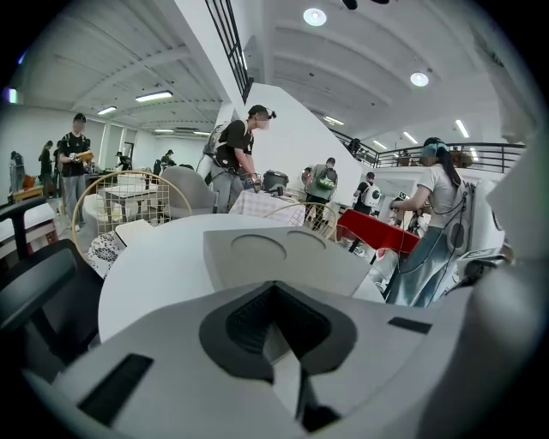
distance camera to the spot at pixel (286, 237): 23.6 centimeters
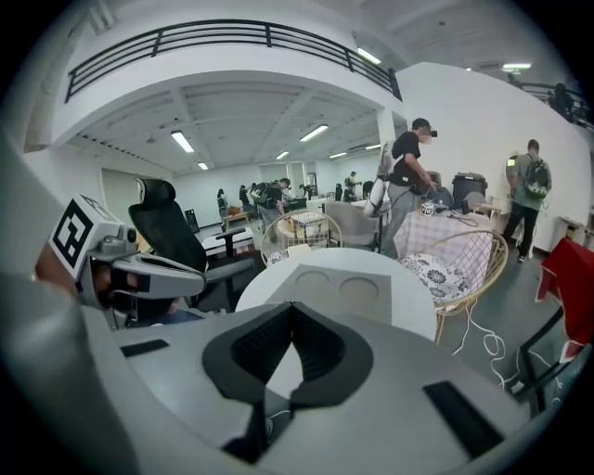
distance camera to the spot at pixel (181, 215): 80.3 centimeters
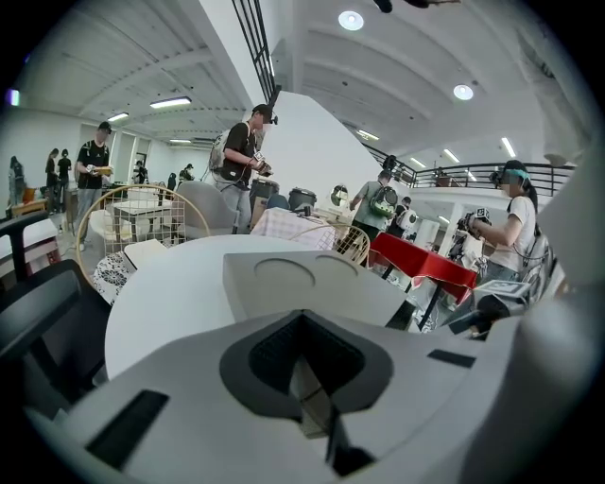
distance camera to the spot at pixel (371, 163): 333.0 centimeters
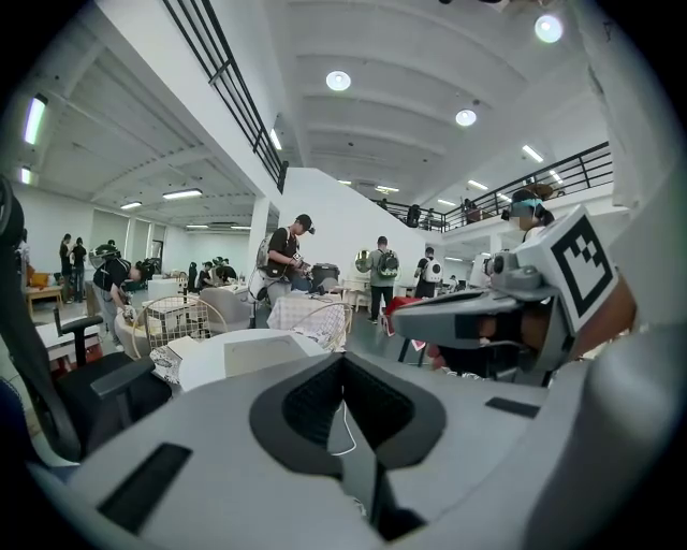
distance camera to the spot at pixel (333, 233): 392.5 centimeters
